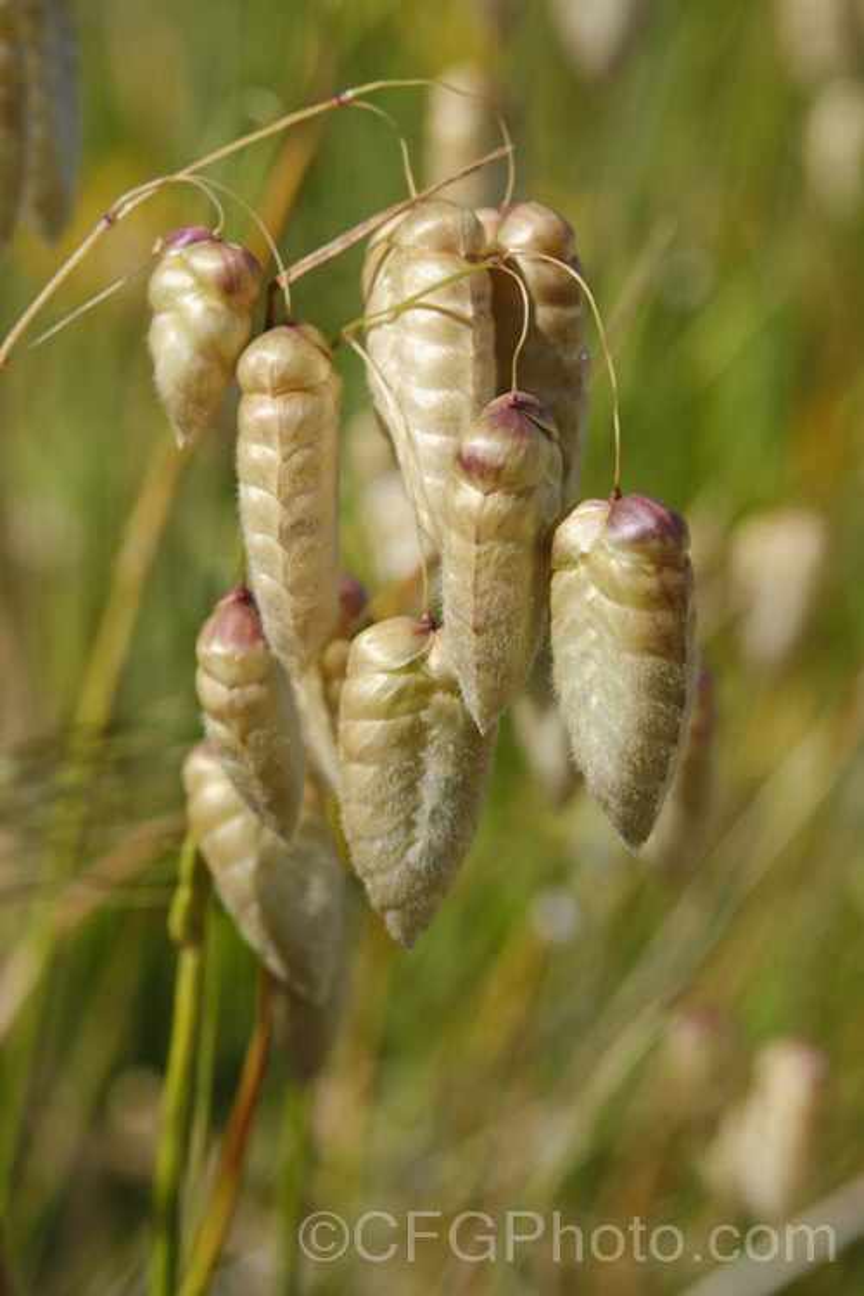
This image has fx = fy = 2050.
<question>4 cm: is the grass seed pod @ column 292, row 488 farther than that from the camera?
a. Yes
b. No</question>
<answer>a</answer>
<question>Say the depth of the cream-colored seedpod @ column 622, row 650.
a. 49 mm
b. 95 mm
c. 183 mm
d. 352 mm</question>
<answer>b</answer>
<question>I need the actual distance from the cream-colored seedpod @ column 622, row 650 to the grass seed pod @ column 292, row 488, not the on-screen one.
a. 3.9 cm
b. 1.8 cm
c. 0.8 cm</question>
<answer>b</answer>
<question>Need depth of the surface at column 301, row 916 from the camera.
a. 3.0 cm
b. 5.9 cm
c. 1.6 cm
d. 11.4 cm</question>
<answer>d</answer>
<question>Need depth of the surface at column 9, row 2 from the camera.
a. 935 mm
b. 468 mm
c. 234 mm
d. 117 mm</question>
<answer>d</answer>
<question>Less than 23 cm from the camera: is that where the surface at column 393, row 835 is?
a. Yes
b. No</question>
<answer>a</answer>
